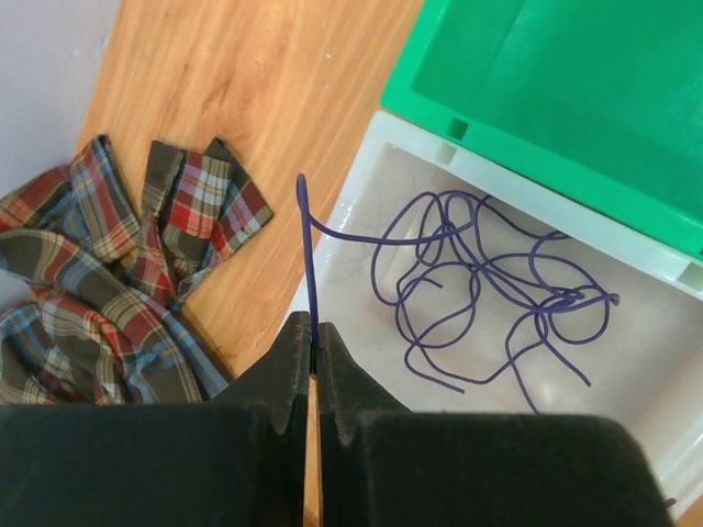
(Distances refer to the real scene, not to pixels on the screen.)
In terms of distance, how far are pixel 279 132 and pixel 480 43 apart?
141mm

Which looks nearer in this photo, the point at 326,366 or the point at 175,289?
the point at 326,366

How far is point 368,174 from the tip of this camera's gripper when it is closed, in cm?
8.0

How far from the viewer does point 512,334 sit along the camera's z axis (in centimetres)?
25.1

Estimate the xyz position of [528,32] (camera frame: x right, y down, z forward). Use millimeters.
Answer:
(85, -111, 233)

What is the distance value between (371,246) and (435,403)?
0.319 feet

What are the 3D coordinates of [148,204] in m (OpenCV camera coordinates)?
(-0.154, -0.045, 0.350)

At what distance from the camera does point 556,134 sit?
233 mm

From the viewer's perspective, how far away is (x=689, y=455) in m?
0.189

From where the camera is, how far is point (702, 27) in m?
0.205

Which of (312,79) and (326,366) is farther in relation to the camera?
(312,79)

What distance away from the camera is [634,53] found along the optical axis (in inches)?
8.51

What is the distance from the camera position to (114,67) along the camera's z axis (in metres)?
0.380

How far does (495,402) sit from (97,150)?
35.7 cm

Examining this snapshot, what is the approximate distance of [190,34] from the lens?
337mm

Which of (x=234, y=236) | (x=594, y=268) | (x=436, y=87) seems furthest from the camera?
(x=234, y=236)

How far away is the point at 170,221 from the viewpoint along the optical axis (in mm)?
344

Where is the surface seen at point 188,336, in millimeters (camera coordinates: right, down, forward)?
(-123, 55, 349)

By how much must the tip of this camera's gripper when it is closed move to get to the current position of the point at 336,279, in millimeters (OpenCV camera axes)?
(4, -12, 81)

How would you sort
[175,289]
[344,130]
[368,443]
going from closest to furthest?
[368,443] < [344,130] < [175,289]

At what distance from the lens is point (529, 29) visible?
0.233 meters

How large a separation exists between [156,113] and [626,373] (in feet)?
1.165

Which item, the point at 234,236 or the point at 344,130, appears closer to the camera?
the point at 344,130

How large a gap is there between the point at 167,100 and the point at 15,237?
191 millimetres

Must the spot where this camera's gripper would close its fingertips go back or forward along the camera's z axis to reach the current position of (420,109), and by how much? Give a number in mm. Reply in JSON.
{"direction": "forward", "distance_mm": 35}

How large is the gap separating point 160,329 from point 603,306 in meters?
0.283

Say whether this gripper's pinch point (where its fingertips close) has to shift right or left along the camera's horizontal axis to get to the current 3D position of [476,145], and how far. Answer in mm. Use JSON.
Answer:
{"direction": "right", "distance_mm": 57}
